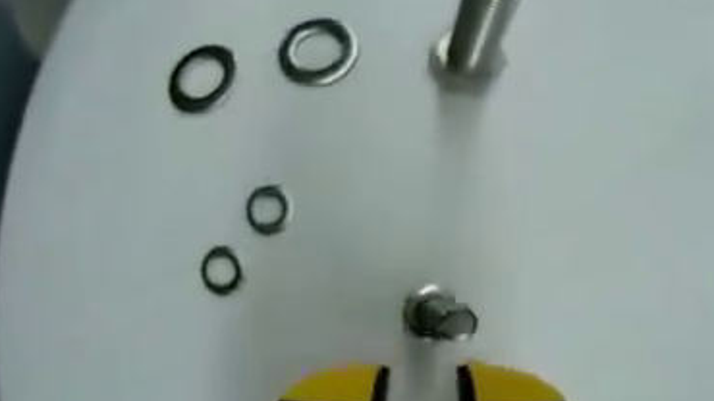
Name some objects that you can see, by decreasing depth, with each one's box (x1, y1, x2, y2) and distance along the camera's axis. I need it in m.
1. metal washer ring: [278, 17, 359, 87]; 0.169 m
2. metal washer ring: [168, 44, 235, 114]; 0.163 m

